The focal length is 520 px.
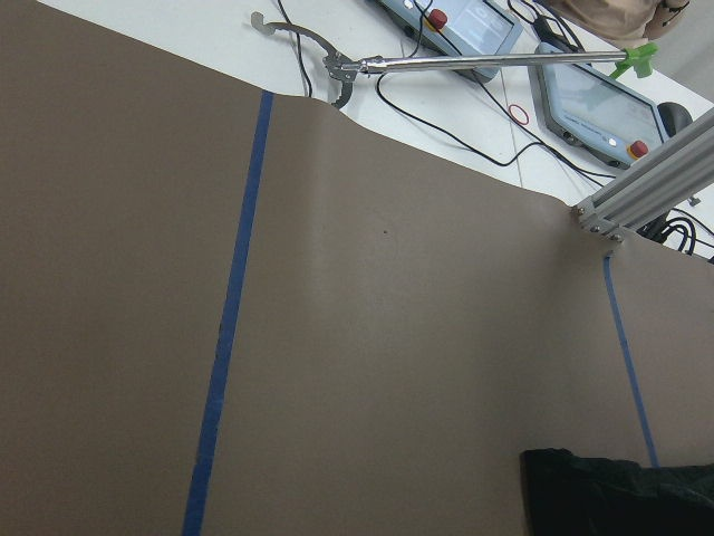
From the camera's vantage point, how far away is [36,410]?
279 millimetres

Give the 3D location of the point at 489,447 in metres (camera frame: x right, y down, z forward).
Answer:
(0.101, 0.135, 0.398)

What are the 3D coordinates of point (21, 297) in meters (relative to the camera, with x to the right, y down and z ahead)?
(-0.196, 0.016, 0.302)

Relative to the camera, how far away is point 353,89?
0.696 meters

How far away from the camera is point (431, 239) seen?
1.562 ft

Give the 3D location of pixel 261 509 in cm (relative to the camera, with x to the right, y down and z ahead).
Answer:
(-5.7, 14.1, 30.6)

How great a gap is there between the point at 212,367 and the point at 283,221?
0.435 ft

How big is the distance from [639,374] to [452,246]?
0.233 metres

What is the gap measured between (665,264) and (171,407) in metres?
0.597

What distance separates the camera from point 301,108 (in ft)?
1.569

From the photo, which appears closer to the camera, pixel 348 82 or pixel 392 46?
pixel 348 82

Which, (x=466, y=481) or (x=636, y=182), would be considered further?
(x=636, y=182)

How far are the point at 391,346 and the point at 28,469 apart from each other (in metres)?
0.242

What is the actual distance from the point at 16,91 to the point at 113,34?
99 millimetres

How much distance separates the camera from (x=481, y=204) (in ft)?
1.744

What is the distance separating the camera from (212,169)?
40.4 cm

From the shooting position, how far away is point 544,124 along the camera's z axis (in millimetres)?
882

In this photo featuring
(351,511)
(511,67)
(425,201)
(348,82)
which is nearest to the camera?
(351,511)

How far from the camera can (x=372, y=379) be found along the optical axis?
1.250 feet

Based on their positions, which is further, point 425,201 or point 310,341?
point 425,201

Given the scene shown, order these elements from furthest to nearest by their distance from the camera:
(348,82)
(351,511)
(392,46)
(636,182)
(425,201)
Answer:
(392,46) → (348,82) → (636,182) → (425,201) → (351,511)

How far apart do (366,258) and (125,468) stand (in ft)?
0.760

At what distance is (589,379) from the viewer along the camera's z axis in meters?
0.483
